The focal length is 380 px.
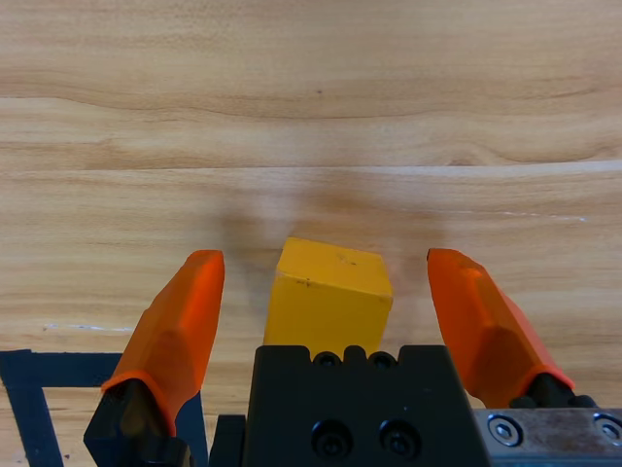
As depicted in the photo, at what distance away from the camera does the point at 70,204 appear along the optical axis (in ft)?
0.53

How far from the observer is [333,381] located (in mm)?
75

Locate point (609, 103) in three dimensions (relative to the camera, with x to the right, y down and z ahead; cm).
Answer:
(10.9, -5.0, 13.8)

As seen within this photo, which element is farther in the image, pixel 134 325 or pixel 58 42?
pixel 134 325

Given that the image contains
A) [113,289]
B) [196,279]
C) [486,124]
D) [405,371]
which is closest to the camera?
[405,371]

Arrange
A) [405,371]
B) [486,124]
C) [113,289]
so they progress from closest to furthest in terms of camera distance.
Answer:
[405,371] < [486,124] < [113,289]

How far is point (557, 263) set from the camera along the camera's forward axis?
15.7cm

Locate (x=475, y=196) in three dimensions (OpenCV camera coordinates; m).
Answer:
(0.066, -0.018, 0.151)

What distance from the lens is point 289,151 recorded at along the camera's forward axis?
15.0 cm

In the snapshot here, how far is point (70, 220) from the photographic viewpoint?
164 millimetres

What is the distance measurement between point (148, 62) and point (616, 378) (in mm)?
242

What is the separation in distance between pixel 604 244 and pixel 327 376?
5.61 inches

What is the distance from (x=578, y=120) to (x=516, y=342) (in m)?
0.10

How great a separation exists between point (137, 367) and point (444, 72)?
13.7cm

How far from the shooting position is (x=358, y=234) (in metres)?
0.16

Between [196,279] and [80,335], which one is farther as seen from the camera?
[80,335]

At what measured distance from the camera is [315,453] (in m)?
0.06

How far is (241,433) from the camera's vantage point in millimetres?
75

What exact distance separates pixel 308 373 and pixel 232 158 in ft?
0.33

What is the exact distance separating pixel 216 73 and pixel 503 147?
0.371 feet

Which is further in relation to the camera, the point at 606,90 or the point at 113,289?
the point at 113,289

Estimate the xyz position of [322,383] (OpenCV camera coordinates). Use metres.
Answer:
(0.002, 0.028, 0.074)

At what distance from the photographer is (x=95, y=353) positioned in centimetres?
18.4
